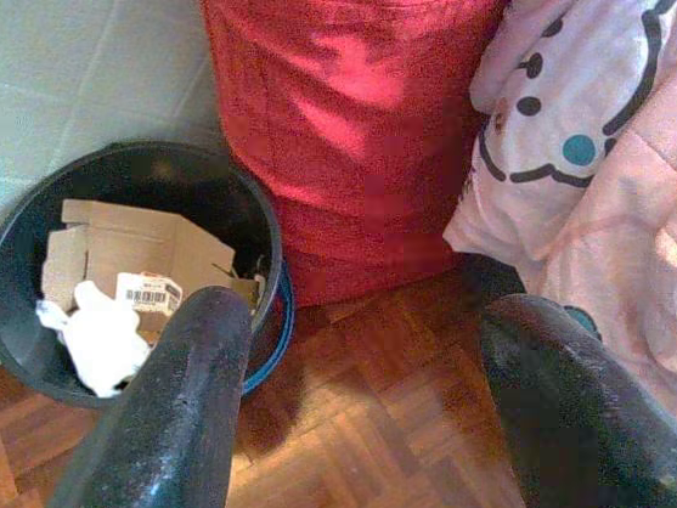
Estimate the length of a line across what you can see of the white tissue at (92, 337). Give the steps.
Real size ≈ 8.0 cm
Edge pixels: (70, 353), (131, 310)
Size in pixels = √((131 - 70)² + (353 - 310)²) = 75 px
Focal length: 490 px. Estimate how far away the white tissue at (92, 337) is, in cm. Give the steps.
Distance = focal length · real size / size in pixels = 490 · 8.0 / 75 = 52.3 cm
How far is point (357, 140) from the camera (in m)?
0.492
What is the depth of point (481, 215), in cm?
52.5
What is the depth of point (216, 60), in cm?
41.6
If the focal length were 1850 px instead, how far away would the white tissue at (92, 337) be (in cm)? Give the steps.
Distance = focal length · real size / size in pixels = 1850 · 8.0 / 75 = 197.3 cm
